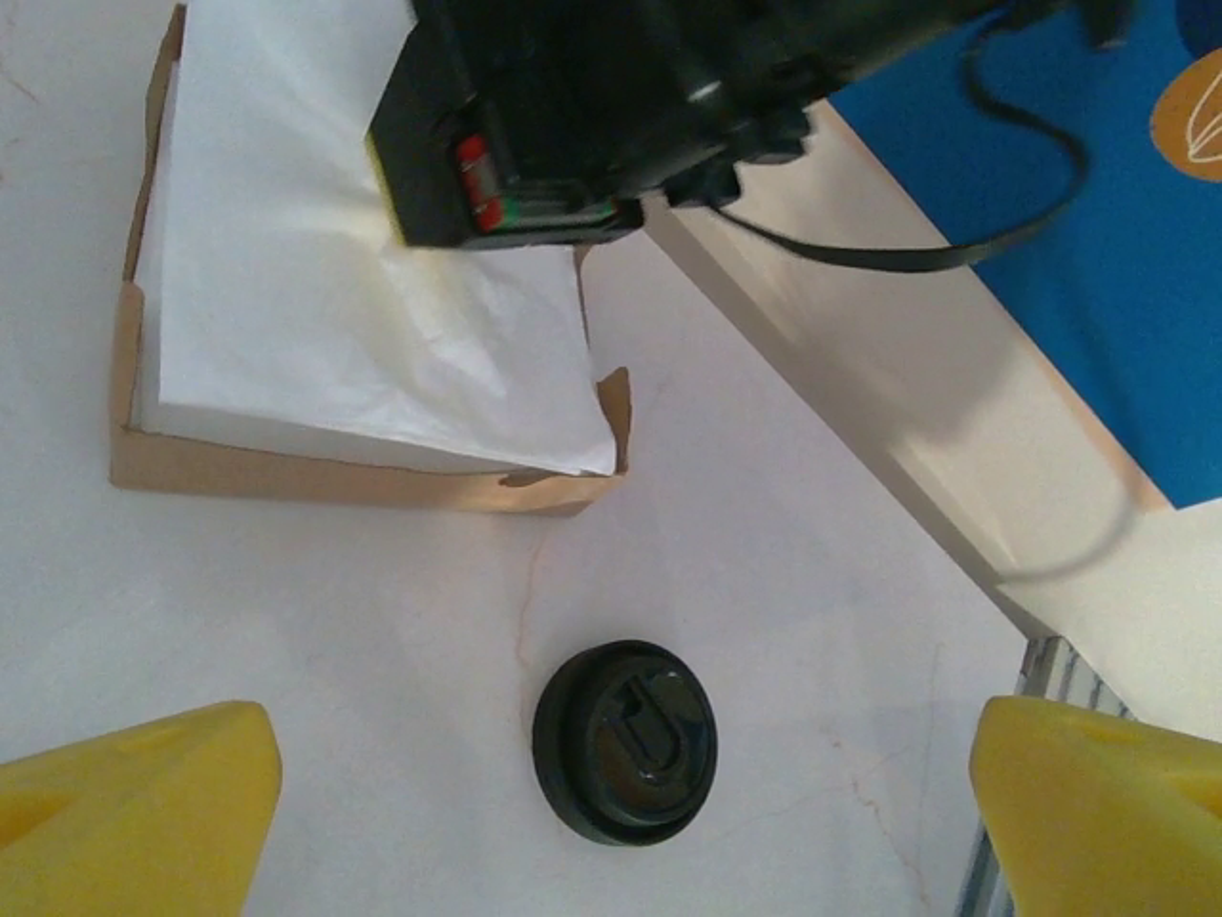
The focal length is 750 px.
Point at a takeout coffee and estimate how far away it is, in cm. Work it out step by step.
Position in the image: (625, 742)
Edges: (624, 640), (624, 845)
Size in the image = 845 − 640 = 205 px
True size ≈ 8.6 cm
Depth = focal length × true size / size in the image = 750 × 8.6 / 205 = 31.5 cm
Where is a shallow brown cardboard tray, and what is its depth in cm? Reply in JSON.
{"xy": [289, 469], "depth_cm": 28.6}
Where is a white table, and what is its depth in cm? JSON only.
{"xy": [802, 575], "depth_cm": 45.3}
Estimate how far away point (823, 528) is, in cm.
47.6
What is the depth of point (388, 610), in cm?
32.7
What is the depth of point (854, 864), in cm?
39.5
